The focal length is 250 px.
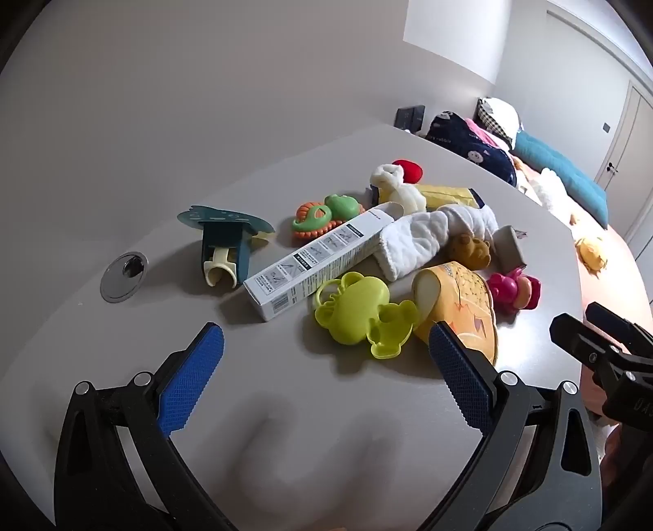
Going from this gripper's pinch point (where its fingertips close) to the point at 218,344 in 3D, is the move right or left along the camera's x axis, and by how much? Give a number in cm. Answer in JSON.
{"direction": "left", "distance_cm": 5.0}

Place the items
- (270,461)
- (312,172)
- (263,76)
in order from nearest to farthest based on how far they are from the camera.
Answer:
(270,461), (263,76), (312,172)

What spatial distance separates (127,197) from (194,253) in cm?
10.0

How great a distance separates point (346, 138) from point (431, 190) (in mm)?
228

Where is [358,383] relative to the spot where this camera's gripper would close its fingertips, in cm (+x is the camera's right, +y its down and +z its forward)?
(2.1, 5.1, 3.1)

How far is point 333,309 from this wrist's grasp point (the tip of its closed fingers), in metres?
0.047

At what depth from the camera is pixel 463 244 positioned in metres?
0.217

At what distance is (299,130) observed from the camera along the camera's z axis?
13.38 inches

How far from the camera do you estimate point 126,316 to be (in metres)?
0.170

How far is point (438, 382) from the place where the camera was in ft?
0.534

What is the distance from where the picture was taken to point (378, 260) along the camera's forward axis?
0.755 feet

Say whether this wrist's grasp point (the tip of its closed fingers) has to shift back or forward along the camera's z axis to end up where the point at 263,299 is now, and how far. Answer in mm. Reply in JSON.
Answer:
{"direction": "forward", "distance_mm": 39}

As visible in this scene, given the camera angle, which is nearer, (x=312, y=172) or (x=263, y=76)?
(x=263, y=76)

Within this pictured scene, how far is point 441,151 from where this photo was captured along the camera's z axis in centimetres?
45.5

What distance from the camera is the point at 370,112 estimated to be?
1.473 feet

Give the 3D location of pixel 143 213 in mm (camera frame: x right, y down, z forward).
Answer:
(-201, -52, 218)

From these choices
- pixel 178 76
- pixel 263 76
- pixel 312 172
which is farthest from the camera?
pixel 312 172

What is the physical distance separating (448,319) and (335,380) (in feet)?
0.292

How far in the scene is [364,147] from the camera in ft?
1.351

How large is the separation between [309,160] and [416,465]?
387 mm

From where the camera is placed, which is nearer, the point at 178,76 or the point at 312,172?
the point at 178,76

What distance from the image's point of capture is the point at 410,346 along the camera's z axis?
18.3cm

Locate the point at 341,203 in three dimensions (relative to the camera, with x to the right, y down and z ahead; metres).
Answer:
(0.013, -0.057, 0.243)

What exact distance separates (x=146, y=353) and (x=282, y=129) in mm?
314

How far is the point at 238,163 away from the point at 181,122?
104mm

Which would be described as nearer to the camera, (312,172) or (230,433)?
(230,433)

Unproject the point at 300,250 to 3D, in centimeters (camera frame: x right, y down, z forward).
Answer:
(-2.2, -0.8, 19.9)
